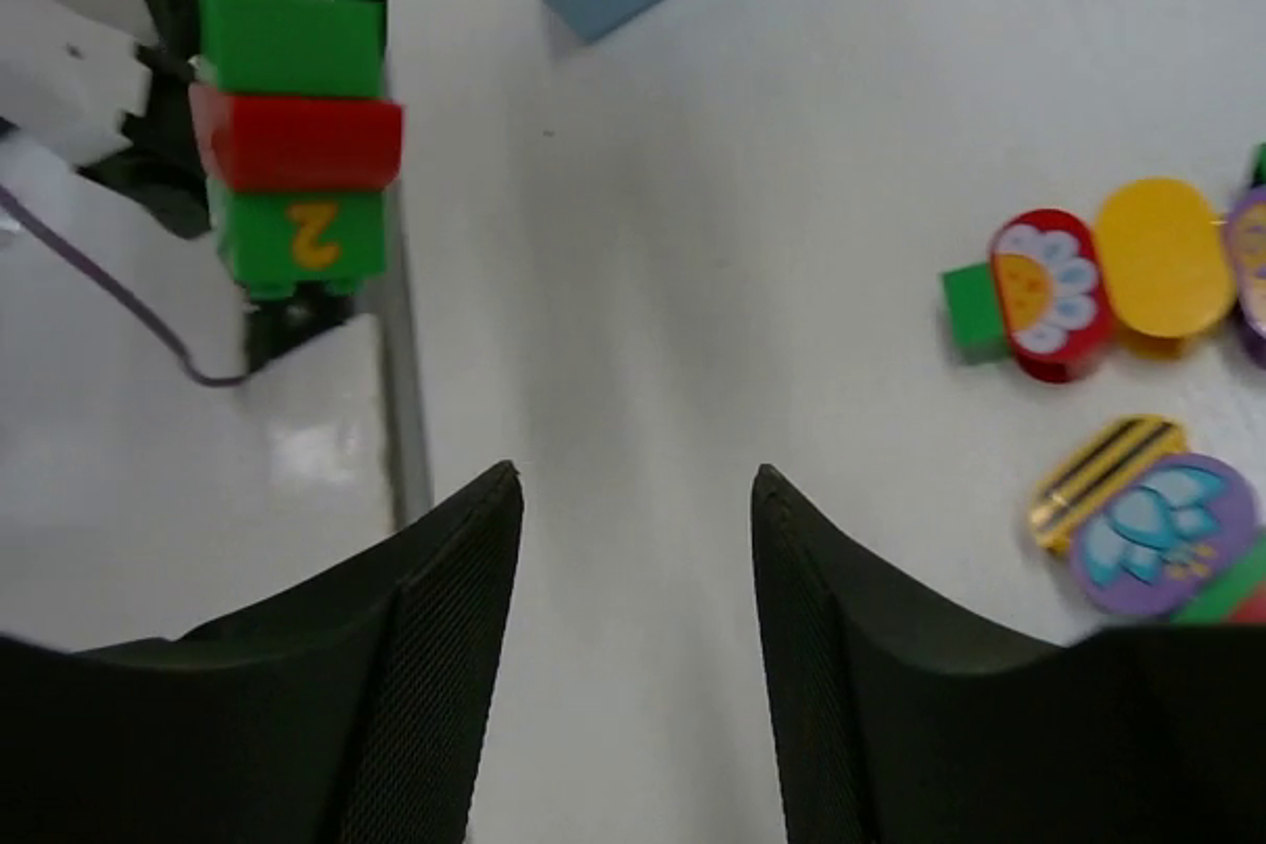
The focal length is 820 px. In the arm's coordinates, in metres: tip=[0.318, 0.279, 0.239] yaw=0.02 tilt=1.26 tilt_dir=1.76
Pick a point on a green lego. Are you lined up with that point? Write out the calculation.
Green lego: pixel (272, 44)
Where the gripper would land, going straight down: (902, 589)
Gap right in the picture ≈ -0.056 m
Gap up in the picture ≈ 0.083 m
Picture right, in the arm's axes = (cos(yaw), sin(yaw)) = (cos(0.02), sin(0.02)) = (1.000, 0.020)
Picture up, in the arm's axes = (-sin(yaw), cos(yaw)) = (-0.020, 1.000)
Move = gap right × picture right + gap up × picture up = -0.056 × (1.000, 0.020) + 0.083 × (-0.020, 1.000) = (-0.058, 0.082) m
Target = tip + move = (0.318, 0.279) + (-0.058, 0.082) = (0.260, 0.361) m
Distance to move = √((-0.058)² + 0.082²) = 0.100 m
Lined up (within 0.02 m)? 0.100 ≥ 0.02, so no
